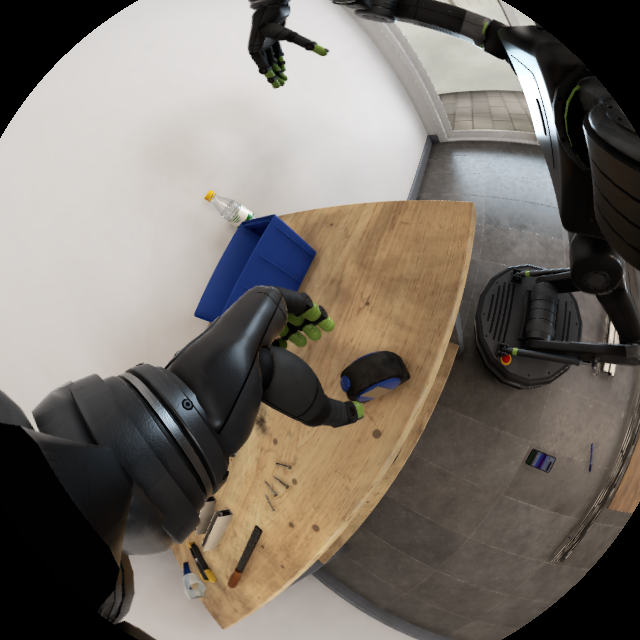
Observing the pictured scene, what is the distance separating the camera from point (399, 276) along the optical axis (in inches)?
12.02

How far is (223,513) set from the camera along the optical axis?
13.00 inches

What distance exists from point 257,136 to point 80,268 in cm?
70.6

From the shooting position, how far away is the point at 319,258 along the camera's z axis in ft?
1.41

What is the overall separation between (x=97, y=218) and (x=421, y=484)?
162.6 centimetres

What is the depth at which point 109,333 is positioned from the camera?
1.423 feet

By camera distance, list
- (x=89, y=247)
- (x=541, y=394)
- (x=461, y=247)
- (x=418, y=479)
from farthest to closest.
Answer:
1. (x=418, y=479)
2. (x=541, y=394)
3. (x=89, y=247)
4. (x=461, y=247)

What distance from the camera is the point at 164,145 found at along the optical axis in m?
0.39

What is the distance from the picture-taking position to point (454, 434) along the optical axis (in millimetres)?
827

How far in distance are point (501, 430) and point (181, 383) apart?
1185 mm

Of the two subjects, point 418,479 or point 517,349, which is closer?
point 517,349

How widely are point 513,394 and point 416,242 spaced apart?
3.187ft

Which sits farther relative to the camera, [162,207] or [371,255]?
[162,207]

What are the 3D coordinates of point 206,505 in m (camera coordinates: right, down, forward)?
(-0.274, 0.449, 0.352)

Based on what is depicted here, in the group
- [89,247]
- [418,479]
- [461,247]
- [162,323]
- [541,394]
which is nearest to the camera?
[461,247]

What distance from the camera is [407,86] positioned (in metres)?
1.01

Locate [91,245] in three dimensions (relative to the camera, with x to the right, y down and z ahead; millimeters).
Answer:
(-612, -200, 341)

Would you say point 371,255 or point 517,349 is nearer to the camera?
point 371,255

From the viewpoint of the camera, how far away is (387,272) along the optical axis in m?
0.32

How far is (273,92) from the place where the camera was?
52.5 centimetres

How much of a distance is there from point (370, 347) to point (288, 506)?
29.7 centimetres

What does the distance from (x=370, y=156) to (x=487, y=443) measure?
1.59 meters

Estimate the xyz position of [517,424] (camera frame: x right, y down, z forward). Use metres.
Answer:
(0.903, 0.478, 0.646)
